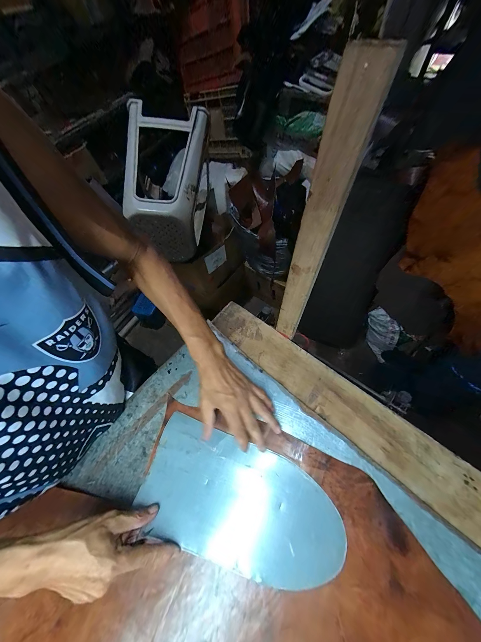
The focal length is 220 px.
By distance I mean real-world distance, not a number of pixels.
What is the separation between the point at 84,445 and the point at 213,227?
1304mm

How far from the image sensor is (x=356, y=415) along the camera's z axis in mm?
388

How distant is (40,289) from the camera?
0.636 feet

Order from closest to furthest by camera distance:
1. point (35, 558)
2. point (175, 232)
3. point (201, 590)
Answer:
point (35, 558) < point (201, 590) < point (175, 232)

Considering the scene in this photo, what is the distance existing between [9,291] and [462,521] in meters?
0.601

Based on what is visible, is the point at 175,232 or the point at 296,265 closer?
the point at 296,265

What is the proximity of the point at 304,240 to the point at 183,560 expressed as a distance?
0.466m

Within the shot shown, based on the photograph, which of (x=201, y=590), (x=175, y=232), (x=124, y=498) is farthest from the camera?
(x=175, y=232)

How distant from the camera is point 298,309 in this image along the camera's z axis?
372 millimetres

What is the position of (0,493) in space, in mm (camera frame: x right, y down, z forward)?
(-263, 189, 243)

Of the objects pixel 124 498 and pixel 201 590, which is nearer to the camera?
pixel 201 590

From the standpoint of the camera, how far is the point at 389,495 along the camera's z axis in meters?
0.328

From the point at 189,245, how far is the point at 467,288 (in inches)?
43.06

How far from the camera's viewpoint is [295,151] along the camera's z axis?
1081mm

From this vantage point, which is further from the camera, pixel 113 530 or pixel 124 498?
pixel 124 498

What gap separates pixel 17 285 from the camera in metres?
0.179

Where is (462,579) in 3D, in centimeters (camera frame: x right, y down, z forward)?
(28.8, 33.5, 28.8)

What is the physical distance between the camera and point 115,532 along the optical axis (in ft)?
0.941

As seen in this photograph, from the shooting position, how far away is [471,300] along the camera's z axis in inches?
31.93

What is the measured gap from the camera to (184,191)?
2.992 ft

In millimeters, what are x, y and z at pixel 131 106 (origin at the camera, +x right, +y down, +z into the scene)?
(-480, -945, 974)

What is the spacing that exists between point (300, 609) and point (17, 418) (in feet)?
1.338

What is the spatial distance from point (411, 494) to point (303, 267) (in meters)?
0.372
